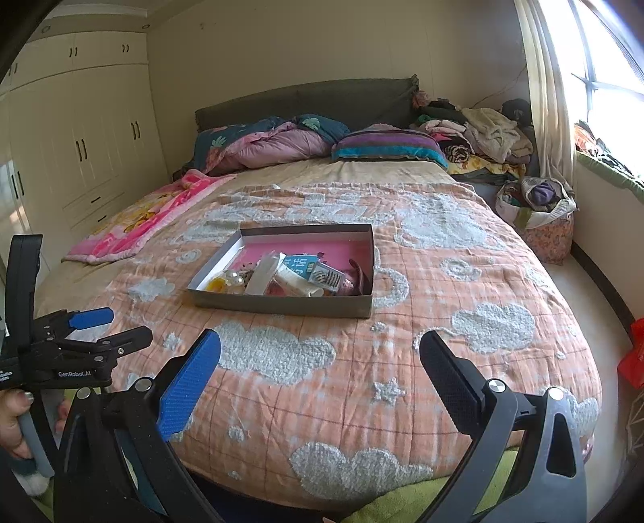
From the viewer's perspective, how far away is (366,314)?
13.10 inches

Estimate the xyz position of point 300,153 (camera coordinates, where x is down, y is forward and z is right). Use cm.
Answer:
(-67.7, 139.7, -12.1)

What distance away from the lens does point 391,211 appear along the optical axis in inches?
25.12

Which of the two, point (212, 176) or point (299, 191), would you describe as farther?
point (212, 176)

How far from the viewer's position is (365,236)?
0.51 m

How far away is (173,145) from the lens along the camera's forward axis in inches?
92.17

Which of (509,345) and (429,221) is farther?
(429,221)

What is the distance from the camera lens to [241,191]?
3.223 ft

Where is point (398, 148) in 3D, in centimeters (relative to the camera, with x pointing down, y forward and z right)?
(-61.7, 116.9, 41.8)

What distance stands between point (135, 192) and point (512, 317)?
10.083ft

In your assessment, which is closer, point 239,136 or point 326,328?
point 326,328

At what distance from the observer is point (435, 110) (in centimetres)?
146.9

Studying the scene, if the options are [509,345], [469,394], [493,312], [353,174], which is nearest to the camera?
[469,394]

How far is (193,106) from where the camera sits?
2.07m

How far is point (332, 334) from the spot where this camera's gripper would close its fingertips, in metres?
0.20

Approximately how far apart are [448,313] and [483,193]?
1.52m

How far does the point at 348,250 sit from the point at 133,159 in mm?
2834

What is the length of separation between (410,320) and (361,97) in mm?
2101

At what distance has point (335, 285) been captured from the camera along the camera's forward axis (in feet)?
1.14

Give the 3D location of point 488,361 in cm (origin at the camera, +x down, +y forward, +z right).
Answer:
(12.3, 24.3, 21.5)

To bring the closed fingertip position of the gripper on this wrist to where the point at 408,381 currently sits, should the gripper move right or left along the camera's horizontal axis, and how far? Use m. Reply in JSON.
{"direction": "right", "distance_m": 0.099}

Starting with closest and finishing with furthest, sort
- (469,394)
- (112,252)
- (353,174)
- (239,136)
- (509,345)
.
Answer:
(469,394)
(509,345)
(112,252)
(353,174)
(239,136)

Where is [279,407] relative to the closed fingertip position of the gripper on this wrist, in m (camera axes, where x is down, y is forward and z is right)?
(0.124, 0.112, -0.047)

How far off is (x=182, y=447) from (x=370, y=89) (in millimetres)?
2391

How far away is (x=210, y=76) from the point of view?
1.87m

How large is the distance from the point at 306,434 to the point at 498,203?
1.65m

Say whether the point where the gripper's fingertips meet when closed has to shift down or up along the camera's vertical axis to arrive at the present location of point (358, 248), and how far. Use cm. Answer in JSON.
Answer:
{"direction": "up", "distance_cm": 6.8}
